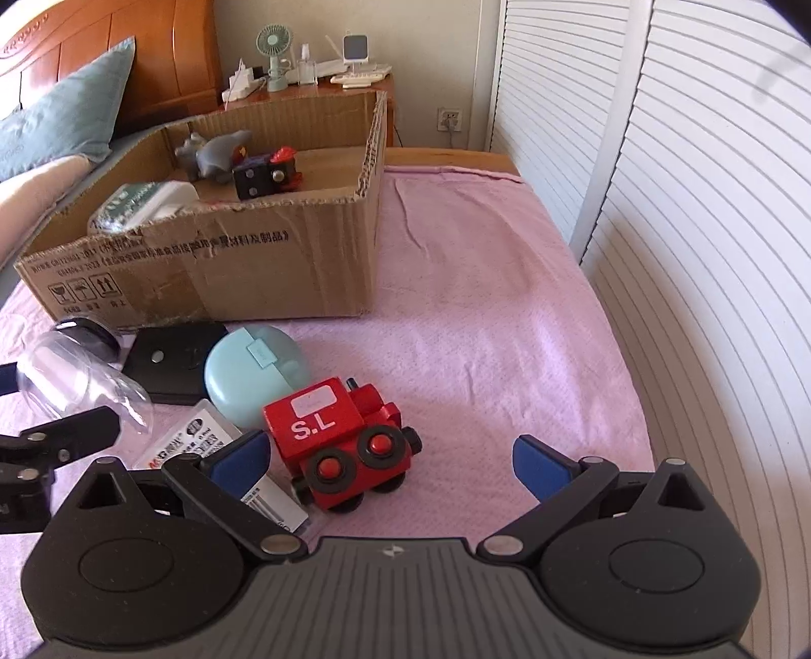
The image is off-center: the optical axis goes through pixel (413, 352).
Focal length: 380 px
Q1. where is the red toy train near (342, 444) relative to the camera? answer as x, y, z in millimetres, using x right, y up, z backward.
A1. (-20, -37, -142)

Q2. camera frame is x right, y up, z backward. where is the grey toy, in millimetres?
A2. (-167, 171, -279)

